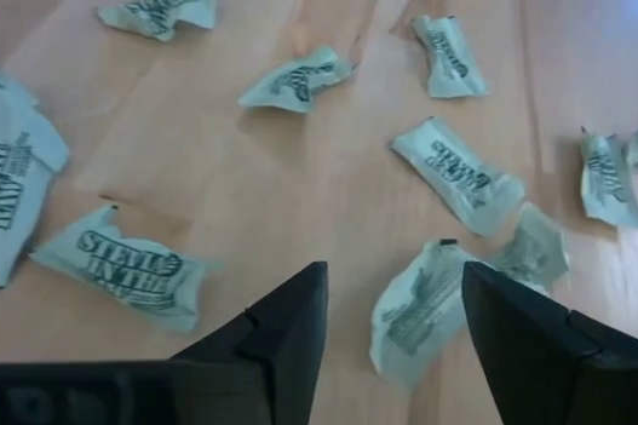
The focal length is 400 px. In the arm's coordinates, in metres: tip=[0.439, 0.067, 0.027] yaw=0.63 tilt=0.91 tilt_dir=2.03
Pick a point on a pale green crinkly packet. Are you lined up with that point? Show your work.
Pale green crinkly packet: at (481, 193)
Spot straight below the gripper: (378, 315)
Gap right in the image ≈ 0.049 m
Gap up in the image ≈ 0.060 m
Image right, in the arm's axes = (cos(yaw), sin(yaw)) = (cos(0.63), sin(0.63)) = (0.808, 0.589)
Image up, in the arm's axes = (-sin(yaw), cos(yaw)) = (-0.589, 0.808)
Move = gap right * image right + gap up * image up = 0.049 * (0.808, 0.589) + 0.060 * (-0.589, 0.808) = (0.004, 0.077) m
Target = tip + move = (0.439, 0.067) + (0.004, 0.077) = (0.443, 0.144) m
Distance to move = sqrt(0.004^2 + 0.077^2) = 0.077 m
Lined up (within 0.02 m)? 0.077 >= 0.02, so no
